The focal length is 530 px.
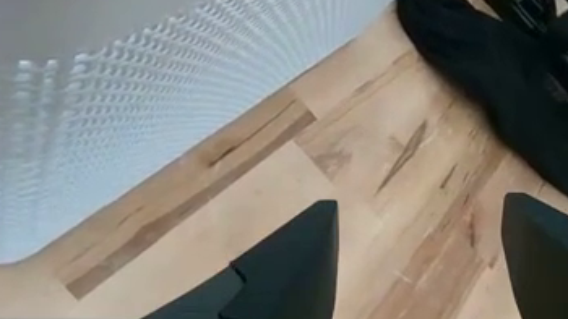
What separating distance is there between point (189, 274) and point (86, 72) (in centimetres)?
20.5

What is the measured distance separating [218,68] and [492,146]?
34.8cm

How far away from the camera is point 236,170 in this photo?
0.350m

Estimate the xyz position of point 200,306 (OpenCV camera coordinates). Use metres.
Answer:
(-0.010, 0.017, 0.065)

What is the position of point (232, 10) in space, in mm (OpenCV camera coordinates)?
(-14, -42, 151)

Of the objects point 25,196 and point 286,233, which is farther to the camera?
point 25,196

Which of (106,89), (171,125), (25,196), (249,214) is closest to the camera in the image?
(106,89)

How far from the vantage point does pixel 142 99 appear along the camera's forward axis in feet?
0.561

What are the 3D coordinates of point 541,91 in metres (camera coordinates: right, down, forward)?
(0.259, -0.068, 0.495)

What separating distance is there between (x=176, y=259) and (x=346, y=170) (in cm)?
13.8

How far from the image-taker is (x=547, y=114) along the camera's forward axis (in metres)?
0.487

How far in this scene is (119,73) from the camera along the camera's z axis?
0.137 metres

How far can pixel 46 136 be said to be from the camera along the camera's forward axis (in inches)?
5.64

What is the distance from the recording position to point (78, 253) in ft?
0.957

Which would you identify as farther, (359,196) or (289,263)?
(359,196)

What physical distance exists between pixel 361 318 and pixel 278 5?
8.95 inches

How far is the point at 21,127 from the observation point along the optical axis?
0.437 feet

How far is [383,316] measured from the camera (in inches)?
13.59

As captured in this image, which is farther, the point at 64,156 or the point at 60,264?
the point at 60,264

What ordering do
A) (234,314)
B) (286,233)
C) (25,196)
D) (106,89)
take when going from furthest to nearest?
(25,196)
(106,89)
(286,233)
(234,314)

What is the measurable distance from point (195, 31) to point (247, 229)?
205mm

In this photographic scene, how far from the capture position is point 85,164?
0.629 feet

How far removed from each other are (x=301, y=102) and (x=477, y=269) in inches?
7.41
